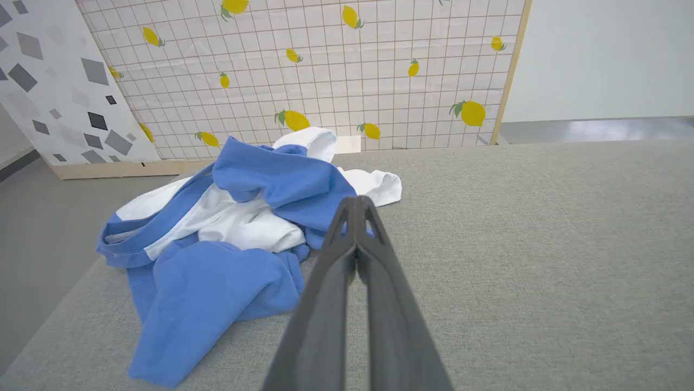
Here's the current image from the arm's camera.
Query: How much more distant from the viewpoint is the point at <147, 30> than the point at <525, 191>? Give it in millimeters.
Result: 432
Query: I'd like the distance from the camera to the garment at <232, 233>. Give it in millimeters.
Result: 244
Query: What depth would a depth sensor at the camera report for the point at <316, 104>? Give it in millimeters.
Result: 860
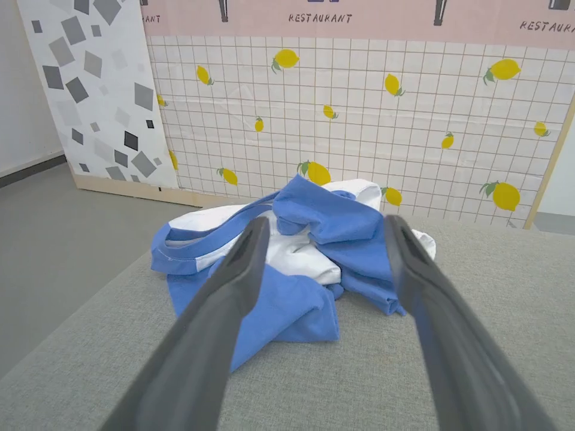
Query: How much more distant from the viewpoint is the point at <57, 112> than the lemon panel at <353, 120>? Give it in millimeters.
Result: 340
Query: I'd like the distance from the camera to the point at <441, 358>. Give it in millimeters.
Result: 63
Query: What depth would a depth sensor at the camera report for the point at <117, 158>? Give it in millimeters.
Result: 1234
